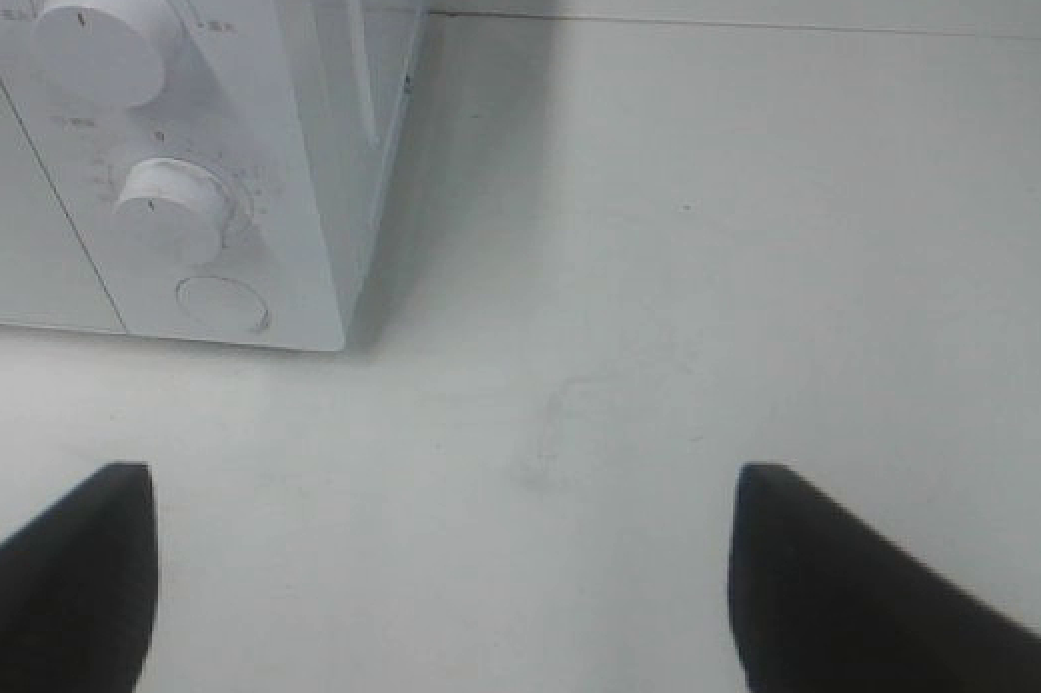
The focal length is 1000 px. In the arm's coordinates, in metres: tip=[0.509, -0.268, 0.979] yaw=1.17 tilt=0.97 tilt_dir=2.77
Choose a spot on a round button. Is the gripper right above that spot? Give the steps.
Round button: pixel (107, 31)
Going straight down, the gripper lands: below the picture
Gap right in the picture ≈ -0.090 m
Gap up in the picture ≈ 0.164 m
Picture right, in the arm's axes = (cos(yaw), sin(yaw)) = (cos(1.17), sin(1.17)) = (0.390, 0.921)
Picture up, in the arm's axes = (-sin(yaw), cos(yaw)) = (-0.921, 0.390)
Move = gap right * picture right + gap up * picture up = -0.090 * (0.390, 0.921) + 0.164 * (-0.921, 0.390) = (-0.186, -0.019) m
Goal = tip + move = (0.509, -0.268) + (-0.186, -0.019) = (0.323, -0.287) m
Distance to move = sqrt((-0.186)^2 + (-0.019)^2) = 0.187 m
Lined up (within 0.02 m)? 0.187 >= 0.02, so no
